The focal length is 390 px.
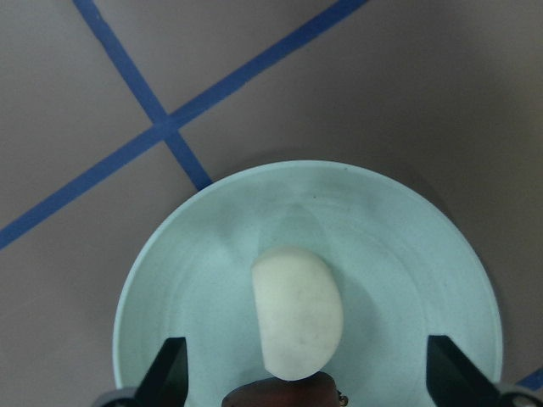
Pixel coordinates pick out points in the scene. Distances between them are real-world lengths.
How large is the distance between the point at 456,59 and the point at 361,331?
0.525ft

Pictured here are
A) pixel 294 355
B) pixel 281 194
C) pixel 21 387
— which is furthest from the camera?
pixel 21 387

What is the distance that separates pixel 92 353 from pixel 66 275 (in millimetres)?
48

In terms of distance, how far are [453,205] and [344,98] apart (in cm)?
8.5

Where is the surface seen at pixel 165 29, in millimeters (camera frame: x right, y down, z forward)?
(-61, -97, 219)

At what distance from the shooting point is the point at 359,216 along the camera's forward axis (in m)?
0.215

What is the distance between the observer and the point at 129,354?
20.7 centimetres

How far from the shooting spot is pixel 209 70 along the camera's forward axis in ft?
0.719

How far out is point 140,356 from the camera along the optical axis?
0.212 meters

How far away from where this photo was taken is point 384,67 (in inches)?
8.49

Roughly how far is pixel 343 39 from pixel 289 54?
3.0 cm

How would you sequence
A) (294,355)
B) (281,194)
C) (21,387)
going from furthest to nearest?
1. (21,387)
2. (281,194)
3. (294,355)

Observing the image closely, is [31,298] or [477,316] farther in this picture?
[31,298]

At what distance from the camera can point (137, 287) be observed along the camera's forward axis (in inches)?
8.01

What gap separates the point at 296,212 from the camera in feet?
0.714

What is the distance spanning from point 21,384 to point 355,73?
26.7cm

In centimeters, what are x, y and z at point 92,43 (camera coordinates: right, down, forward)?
(-10.3, -9.0, 22.1)

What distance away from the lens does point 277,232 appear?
0.722 ft

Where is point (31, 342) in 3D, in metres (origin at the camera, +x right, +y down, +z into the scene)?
(-0.144, 0.083, 0.232)

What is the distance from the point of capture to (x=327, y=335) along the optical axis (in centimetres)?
19.3

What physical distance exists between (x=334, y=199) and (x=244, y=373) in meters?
0.112

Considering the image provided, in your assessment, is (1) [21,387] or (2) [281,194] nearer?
(2) [281,194]
